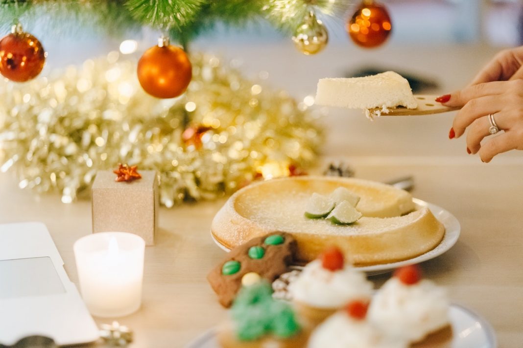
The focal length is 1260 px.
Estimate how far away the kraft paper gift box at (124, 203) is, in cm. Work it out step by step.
Edges: (147, 170), (147, 246)
Real span: about 8.0 cm
Span in the image = 246 - 170 = 76 px
Depth = focal length * real span / span in the image = 1260 * 8.0 / 76 = 132.6 cm
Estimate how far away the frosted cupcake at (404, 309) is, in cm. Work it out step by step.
Edges: (388, 280), (445, 327)
Real span: about 6.3 cm
Span in the image = sqrt((445 - 388)^2 + (327 - 280)^2) = 74 px
Depth = focal length * real span / span in the image = 1260 * 6.3 / 74 = 107.3 cm
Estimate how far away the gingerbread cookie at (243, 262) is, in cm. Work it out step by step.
Edges: (212, 289), (295, 241)
Real span: about 9.2 cm
Span in the image = sqrt((295 - 212)^2 + (289 - 241)^2) = 96 px
Depth = focal length * real span / span in the image = 1260 * 9.2 / 96 = 120.8 cm
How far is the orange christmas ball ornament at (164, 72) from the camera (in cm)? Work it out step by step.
Edges: (163, 38), (163, 99)
Real span: about 6.7 cm
Span in the image = 99 - 38 = 61 px
Depth = focal length * real span / span in the image = 1260 * 6.7 / 61 = 138.4 cm
